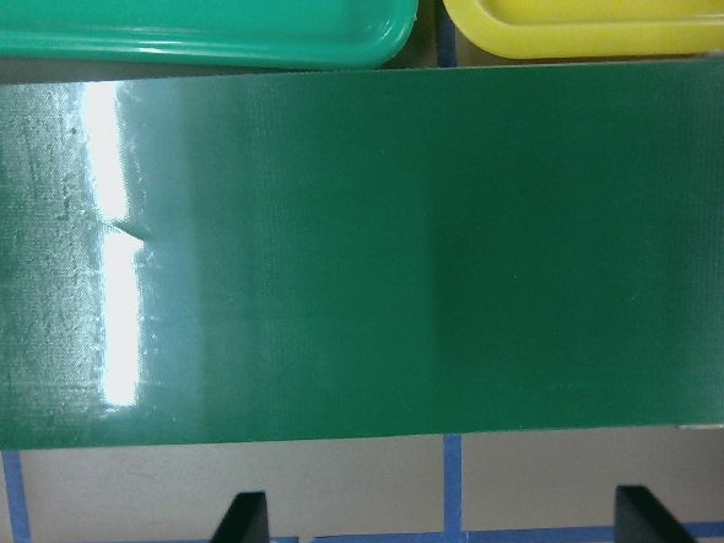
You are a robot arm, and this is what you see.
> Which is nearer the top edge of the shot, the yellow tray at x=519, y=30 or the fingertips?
the yellow tray at x=519, y=30
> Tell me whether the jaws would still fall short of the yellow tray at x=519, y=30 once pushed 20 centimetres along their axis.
no
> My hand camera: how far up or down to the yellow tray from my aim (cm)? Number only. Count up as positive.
+17
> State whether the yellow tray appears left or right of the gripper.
right
